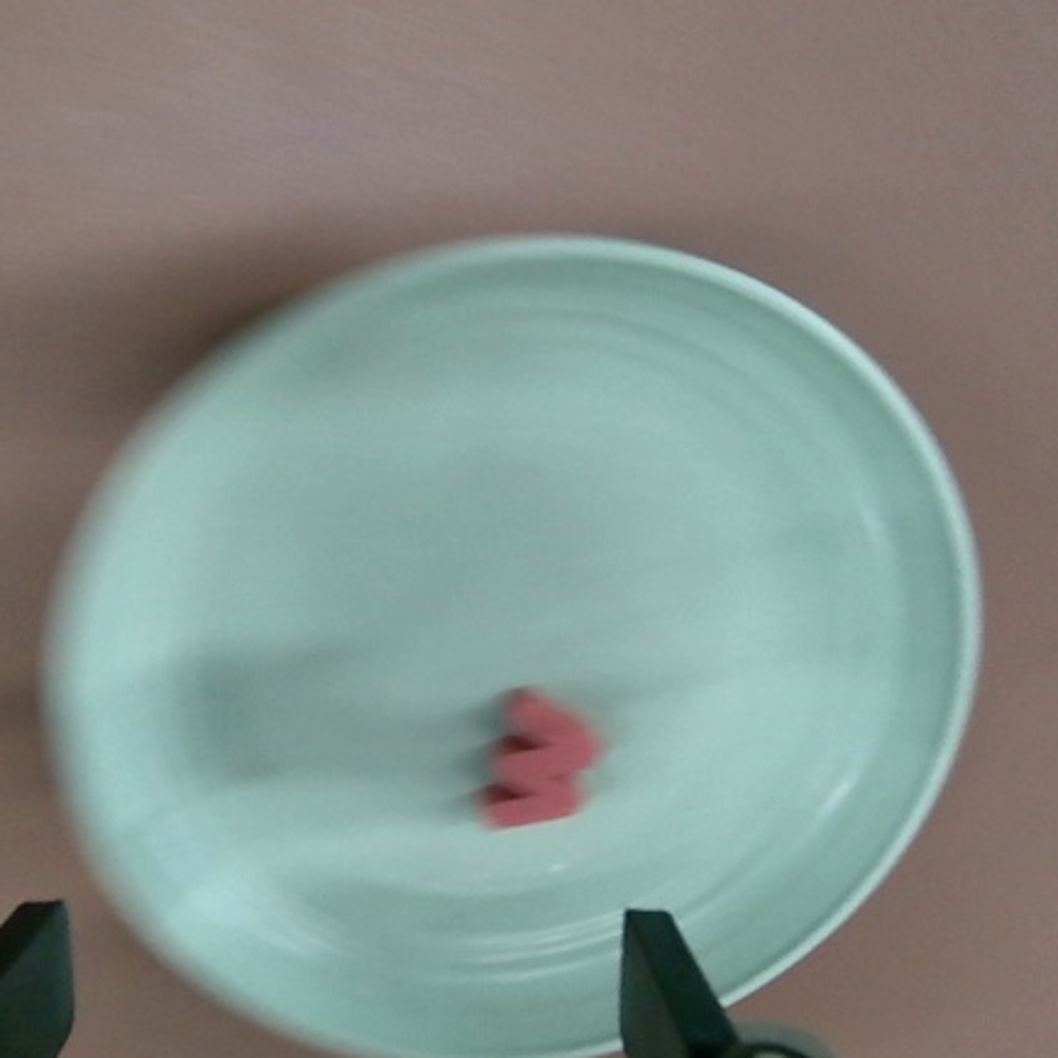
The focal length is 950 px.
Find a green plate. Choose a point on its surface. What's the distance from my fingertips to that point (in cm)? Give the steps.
Where the fingertips would meet: pixel (354, 929), depth: about 16.4 cm
Green plate: pixel (900, 460), depth: about 19.3 cm
Ahead = object depth - fingertip depth = 19.3 - 16.4 = 2.9 cm
Right of the fingertips: about 11.0 cm
Down from the fingertips: about -8.5 cm
Distance = sqrt(ahead^2 + right^2 + down^2) = sqrt(2.9^2 + 11.0^2 + (-8.5)^2) = 14.2 cm
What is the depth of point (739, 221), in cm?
19.5
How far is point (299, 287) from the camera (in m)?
0.193
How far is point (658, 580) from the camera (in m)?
0.218
